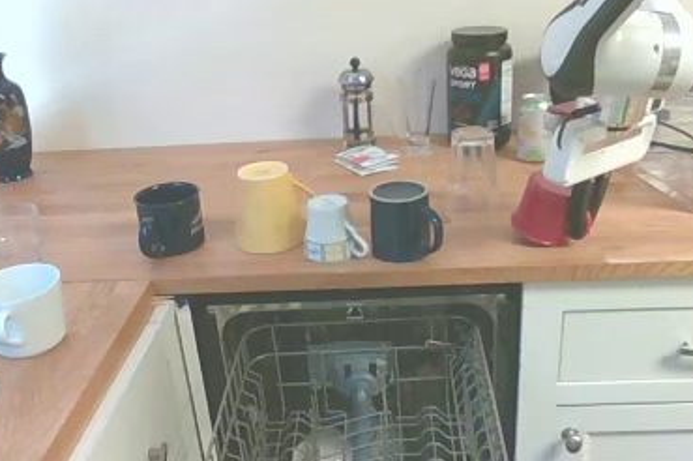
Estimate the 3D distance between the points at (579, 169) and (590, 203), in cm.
8.9
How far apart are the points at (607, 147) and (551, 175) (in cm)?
9.4
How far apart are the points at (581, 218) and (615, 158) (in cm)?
9.1
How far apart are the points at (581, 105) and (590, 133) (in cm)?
4.4
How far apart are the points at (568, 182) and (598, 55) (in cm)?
19.4
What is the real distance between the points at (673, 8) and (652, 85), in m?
0.093
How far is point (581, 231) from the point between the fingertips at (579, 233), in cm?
1.9
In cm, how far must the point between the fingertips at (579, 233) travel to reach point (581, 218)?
3.6
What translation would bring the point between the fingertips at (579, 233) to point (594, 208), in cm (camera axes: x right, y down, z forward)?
1.3, -3.4, -2.2
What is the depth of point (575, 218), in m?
1.017
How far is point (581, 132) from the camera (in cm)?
90.3
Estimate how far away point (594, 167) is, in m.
0.955
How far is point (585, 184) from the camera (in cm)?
97.9
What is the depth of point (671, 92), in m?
0.818
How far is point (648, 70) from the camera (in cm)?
79.6
